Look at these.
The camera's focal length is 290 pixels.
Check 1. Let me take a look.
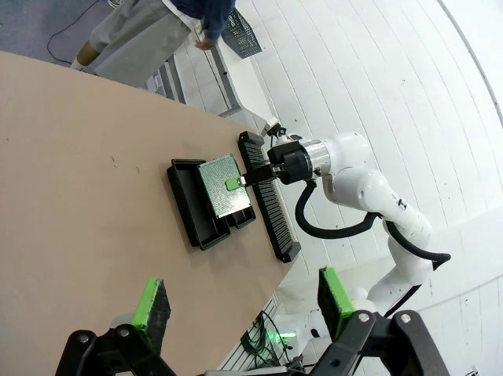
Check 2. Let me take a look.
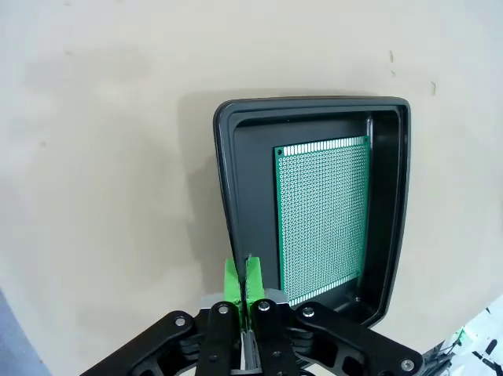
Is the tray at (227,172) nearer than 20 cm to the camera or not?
yes
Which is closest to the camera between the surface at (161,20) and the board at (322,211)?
the surface at (161,20)
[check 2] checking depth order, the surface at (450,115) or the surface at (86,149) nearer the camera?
the surface at (86,149)
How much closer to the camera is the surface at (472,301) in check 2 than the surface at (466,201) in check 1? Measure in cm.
128.5 cm
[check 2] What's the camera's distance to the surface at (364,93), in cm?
18.4 cm
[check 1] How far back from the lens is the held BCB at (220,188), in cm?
58.4 cm
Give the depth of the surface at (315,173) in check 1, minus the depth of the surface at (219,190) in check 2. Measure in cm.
44.3 cm
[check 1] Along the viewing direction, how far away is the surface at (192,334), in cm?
45.3 cm
